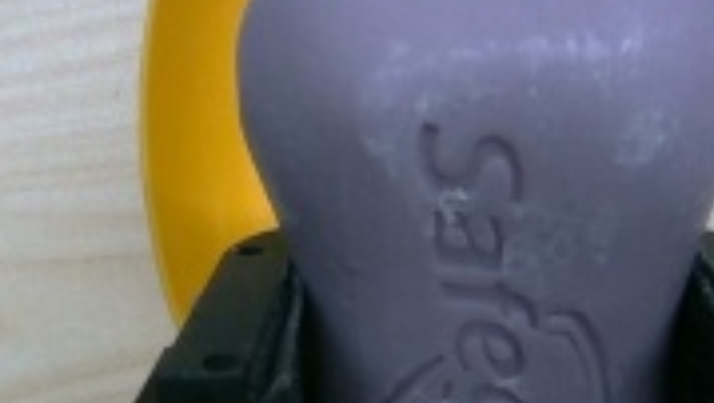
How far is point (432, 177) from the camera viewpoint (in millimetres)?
74

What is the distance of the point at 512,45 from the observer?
0.07 metres

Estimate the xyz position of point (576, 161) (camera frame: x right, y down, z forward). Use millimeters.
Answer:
(19, -3, 72)

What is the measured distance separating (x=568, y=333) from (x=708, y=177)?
19mm

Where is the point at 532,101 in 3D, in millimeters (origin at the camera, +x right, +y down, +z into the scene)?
(15, -8, 71)

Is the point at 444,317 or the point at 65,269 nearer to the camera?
the point at 444,317

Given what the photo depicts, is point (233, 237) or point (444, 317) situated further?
point (233, 237)

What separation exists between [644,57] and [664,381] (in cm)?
3.6

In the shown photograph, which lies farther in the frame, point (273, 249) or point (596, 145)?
point (273, 249)

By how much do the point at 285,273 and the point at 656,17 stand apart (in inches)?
1.74

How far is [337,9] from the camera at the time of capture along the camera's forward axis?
7.5cm

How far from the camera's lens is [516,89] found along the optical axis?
0.07 m

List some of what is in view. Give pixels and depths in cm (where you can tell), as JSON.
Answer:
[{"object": "yellow dish", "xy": [229, 9]}, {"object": "purple soap bar", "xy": [492, 293], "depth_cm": 7.7}]

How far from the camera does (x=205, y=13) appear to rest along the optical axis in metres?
0.16

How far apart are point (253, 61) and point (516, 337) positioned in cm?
3.5

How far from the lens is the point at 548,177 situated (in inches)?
2.87

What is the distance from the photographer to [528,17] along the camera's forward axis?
0.07 meters

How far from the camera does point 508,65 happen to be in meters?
0.07
